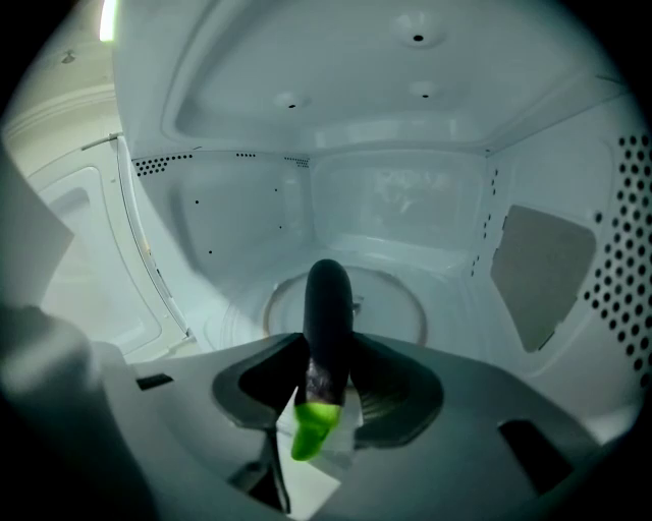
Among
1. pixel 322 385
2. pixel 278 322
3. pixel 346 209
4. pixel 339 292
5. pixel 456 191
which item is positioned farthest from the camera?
pixel 346 209

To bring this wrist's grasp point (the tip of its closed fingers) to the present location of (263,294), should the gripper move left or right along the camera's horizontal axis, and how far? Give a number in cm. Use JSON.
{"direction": "left", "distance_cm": 7.2}

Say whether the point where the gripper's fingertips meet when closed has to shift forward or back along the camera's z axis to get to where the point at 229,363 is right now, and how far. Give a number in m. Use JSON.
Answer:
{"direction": "back", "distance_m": 0.051}

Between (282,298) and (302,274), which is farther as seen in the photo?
(302,274)

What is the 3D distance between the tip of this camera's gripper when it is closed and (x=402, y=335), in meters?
0.079

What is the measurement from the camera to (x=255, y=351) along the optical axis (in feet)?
0.233

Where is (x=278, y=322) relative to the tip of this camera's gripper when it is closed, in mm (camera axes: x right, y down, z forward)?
(-41, 11, 38)

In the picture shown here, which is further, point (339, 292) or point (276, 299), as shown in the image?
point (276, 299)

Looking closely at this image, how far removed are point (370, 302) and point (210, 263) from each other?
0.646ft

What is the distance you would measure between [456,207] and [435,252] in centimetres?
7.8

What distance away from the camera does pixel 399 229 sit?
0.784ft

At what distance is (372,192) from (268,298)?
222 millimetres

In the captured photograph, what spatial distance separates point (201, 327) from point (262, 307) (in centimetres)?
7.2

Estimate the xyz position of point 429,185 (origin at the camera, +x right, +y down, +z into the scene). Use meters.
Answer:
(0.150, -0.106, 0.187)

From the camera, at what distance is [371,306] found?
0.158 meters

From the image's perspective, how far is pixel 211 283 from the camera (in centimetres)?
16.6

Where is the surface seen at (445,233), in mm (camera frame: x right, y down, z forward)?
(183, -39, 200)

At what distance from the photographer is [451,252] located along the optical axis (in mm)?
202

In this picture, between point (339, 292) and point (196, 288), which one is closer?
point (339, 292)

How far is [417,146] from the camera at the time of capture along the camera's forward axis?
164 mm

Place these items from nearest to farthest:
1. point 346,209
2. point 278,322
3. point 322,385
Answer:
point 322,385
point 278,322
point 346,209

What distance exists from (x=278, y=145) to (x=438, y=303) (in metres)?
0.290

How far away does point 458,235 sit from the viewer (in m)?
0.188

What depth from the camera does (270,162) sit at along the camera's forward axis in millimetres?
200

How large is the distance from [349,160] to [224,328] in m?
0.290

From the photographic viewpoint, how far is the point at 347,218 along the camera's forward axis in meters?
0.277

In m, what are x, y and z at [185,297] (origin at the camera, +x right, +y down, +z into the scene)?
(-0.160, 0.044, 0.137)
